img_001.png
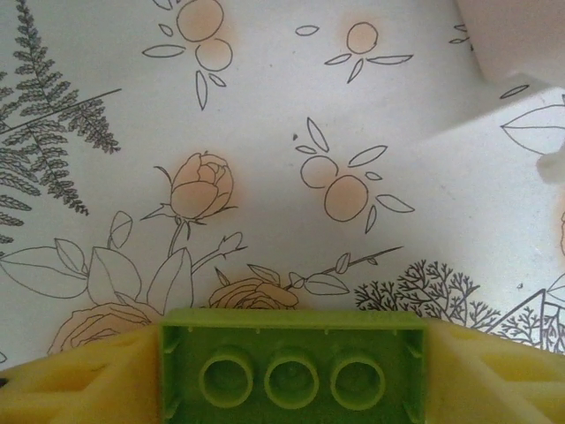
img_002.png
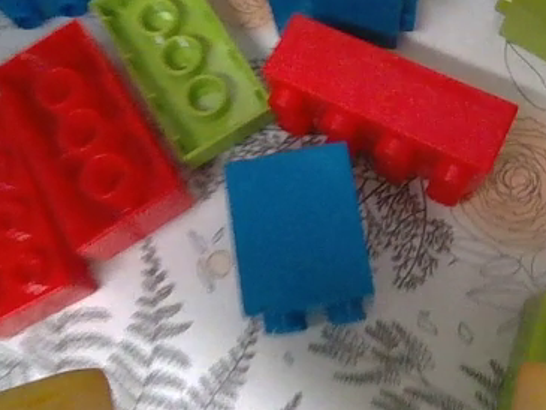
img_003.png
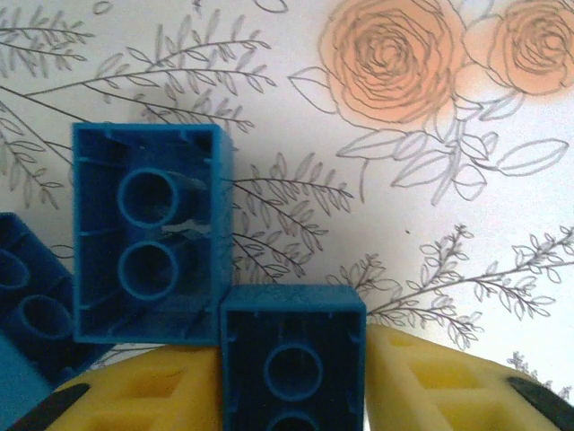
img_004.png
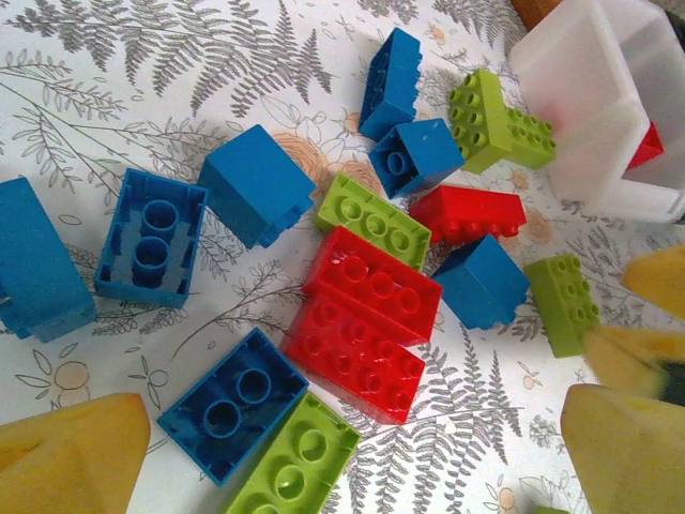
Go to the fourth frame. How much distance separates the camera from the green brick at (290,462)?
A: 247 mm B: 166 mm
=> B: 166 mm
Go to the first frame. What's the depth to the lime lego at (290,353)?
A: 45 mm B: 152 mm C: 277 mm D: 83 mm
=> D: 83 mm
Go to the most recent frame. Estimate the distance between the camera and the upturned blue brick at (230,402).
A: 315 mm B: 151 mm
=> B: 151 mm
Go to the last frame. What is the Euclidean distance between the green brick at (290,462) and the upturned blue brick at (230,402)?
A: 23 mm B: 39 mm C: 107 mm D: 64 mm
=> B: 39 mm
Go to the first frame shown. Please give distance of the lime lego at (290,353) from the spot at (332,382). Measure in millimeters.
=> 12 mm
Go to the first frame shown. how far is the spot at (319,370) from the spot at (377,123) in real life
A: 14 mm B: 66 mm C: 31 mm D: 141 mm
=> B: 66 mm
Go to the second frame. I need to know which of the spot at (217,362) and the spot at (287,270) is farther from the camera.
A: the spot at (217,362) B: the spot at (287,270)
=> A: the spot at (217,362)
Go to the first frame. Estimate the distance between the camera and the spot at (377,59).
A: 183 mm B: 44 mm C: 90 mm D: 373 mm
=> C: 90 mm
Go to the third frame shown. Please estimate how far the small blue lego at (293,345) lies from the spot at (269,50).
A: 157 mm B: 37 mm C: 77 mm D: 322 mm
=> C: 77 mm
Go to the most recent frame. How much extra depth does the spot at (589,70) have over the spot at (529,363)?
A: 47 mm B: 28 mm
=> A: 47 mm
